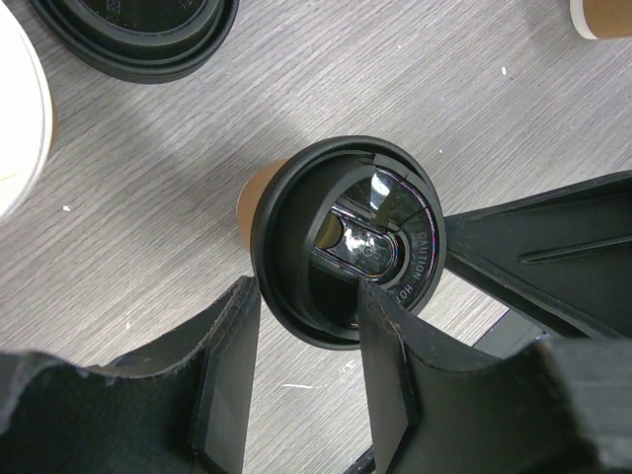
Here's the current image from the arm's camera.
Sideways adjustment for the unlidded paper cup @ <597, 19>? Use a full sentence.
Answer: The left-right offset of the unlidded paper cup @ <597, 19> with respect to the end effector is 219 mm to the right.
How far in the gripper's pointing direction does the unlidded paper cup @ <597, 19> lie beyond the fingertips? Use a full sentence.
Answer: The unlidded paper cup @ <597, 19> lies ahead of the gripper tips, along the gripper axis, by 232 mm.
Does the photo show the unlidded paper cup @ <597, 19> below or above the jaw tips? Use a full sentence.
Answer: In the photo, the unlidded paper cup @ <597, 19> is above the jaw tips.
